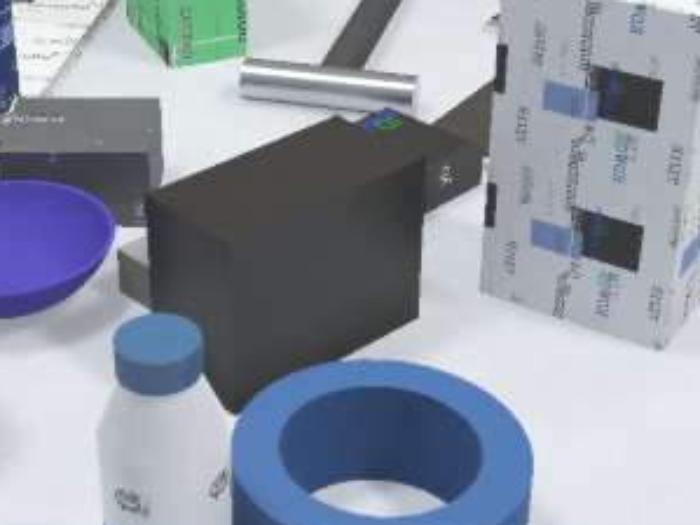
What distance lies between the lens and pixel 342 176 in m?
0.644

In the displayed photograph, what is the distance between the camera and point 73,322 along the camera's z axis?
0.697 m

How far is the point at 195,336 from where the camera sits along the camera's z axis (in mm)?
482

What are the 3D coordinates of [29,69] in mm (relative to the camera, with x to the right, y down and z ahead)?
(-211, -127, 926)

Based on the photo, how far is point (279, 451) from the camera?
1.821ft

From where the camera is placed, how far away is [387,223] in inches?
26.04

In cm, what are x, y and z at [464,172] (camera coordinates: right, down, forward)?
(6.3, -5.0, 80.6)

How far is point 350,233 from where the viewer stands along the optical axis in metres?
0.645

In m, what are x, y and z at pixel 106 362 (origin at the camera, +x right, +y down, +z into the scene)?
(-0.114, 0.047, 0.670)

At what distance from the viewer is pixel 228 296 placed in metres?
0.607

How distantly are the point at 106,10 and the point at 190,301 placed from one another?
464mm

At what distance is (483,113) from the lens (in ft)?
2.900

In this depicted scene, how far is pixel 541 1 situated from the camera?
63.8 centimetres
